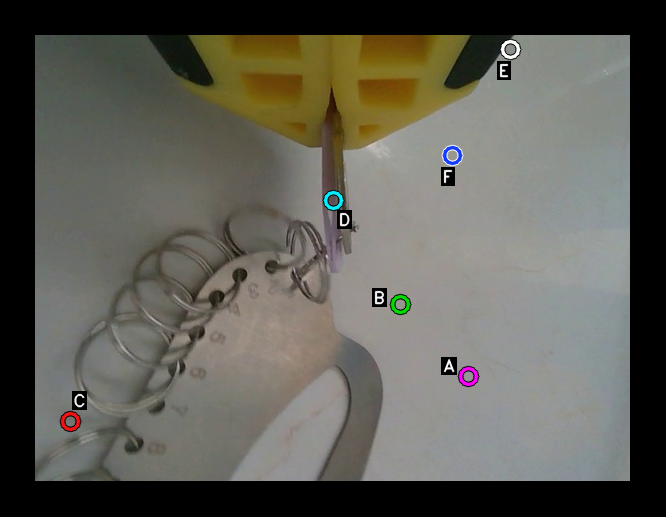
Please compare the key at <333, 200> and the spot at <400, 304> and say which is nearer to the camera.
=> key at <333, 200>
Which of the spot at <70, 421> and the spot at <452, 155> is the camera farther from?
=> spot at <452, 155>
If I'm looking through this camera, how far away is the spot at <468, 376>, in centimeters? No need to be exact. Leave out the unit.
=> 16
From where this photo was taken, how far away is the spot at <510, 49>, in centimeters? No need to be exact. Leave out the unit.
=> 16
